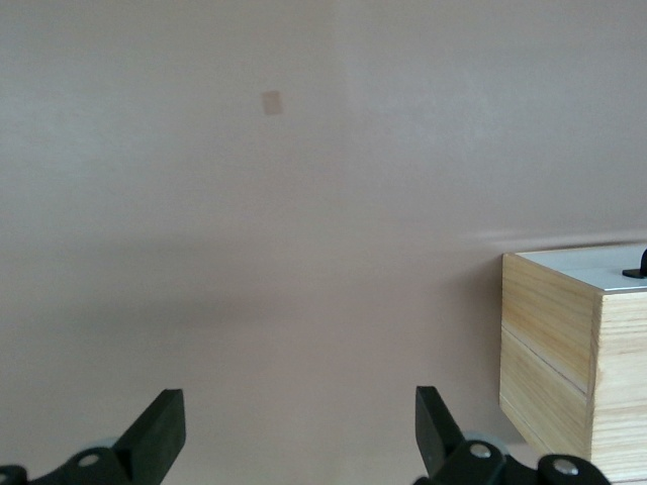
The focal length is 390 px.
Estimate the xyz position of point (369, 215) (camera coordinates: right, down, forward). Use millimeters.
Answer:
(60, -44, 553)

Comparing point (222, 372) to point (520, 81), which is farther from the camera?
point (222, 372)

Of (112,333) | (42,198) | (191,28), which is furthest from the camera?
(112,333)

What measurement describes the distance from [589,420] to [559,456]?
391 mm

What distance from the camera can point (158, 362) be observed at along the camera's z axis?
583mm

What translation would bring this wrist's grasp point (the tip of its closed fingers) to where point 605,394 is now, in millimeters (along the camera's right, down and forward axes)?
(296, 89, 234)

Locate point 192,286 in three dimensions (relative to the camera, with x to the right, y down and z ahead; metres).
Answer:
(-0.193, 0.057, 0.562)

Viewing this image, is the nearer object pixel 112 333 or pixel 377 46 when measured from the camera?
pixel 377 46

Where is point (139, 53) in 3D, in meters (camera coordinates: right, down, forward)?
(-0.241, -0.249, 0.498)

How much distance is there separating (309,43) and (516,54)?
275 millimetres

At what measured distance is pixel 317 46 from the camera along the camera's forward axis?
506 millimetres

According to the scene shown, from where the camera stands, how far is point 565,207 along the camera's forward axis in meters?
0.563

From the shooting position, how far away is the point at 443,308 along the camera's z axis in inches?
23.06

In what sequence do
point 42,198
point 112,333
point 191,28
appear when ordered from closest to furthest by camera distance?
point 191,28 < point 42,198 < point 112,333

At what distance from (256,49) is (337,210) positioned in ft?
0.772

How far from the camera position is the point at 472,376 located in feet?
2.003

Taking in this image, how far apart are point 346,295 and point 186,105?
34.0 cm

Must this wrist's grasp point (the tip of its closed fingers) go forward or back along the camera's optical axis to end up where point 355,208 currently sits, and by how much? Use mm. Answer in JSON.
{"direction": "forward", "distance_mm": 386}

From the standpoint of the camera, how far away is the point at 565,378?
442 millimetres

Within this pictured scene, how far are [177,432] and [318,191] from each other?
426 millimetres

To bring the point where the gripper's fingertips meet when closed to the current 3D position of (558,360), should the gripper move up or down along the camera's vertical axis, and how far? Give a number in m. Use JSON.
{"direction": "down", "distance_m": 0.070}

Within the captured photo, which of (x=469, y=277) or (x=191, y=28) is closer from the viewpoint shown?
(x=191, y=28)

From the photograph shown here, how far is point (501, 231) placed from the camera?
0.565 m

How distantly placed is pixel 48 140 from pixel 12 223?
12.7cm

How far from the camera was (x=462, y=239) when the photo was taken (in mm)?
566

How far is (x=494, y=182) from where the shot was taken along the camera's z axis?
55.1 centimetres

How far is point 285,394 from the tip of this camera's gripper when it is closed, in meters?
0.471
